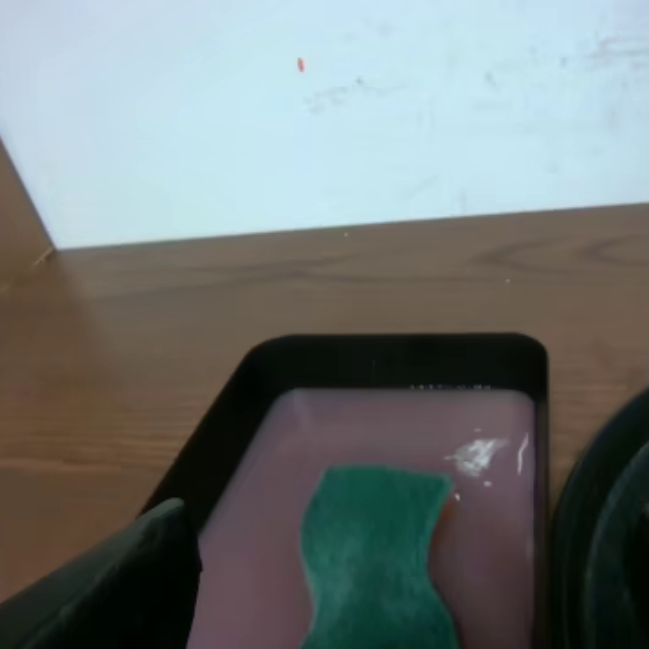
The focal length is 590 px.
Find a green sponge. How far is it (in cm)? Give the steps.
Position in the image: (375, 505)
Opposite edges: (303, 557), (426, 557)
Apparent size = 426 − 303 = 123 px
Real size ≈ 5.4 cm
Distance = focal length × real size / apparent size = 590 × 5.4 / 123 = 25.9 cm
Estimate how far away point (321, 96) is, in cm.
55.5
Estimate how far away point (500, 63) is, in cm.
52.0
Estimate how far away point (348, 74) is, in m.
0.542
